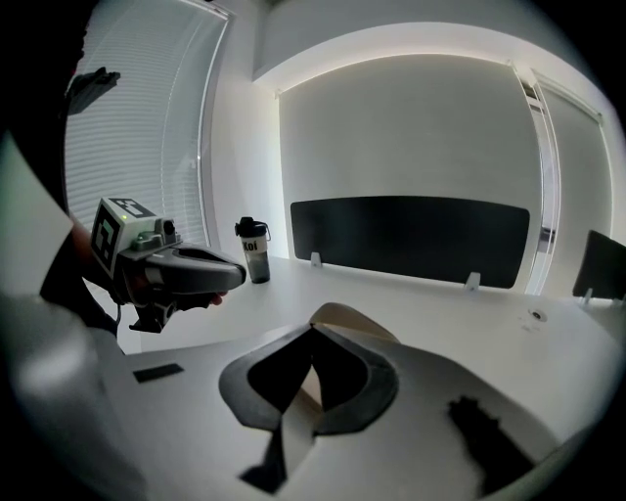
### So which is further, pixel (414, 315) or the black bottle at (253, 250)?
The black bottle at (253, 250).

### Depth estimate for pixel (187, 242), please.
0.465 meters.

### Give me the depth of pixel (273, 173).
0.722 meters.

